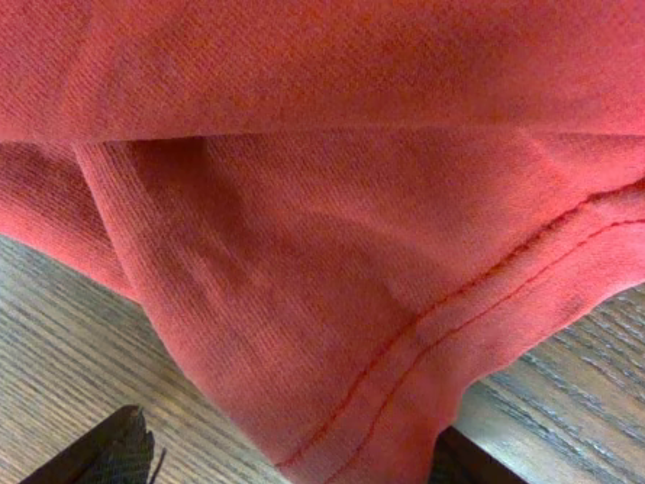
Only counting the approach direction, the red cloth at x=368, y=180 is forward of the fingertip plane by 1.0 cm.
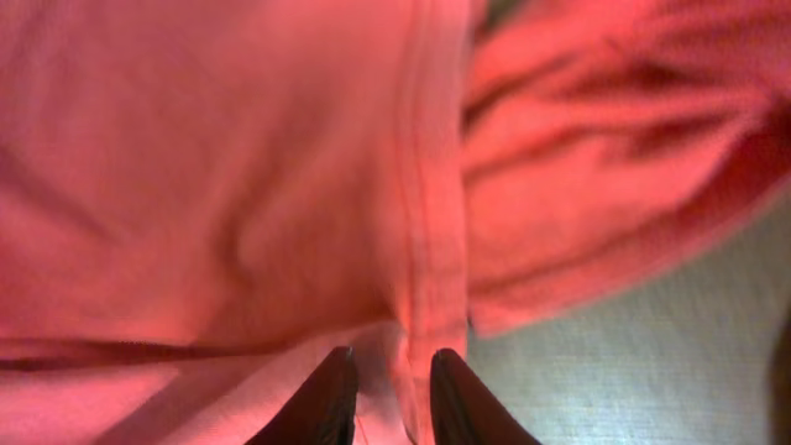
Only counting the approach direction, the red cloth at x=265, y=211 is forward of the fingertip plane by 5.6 cm.
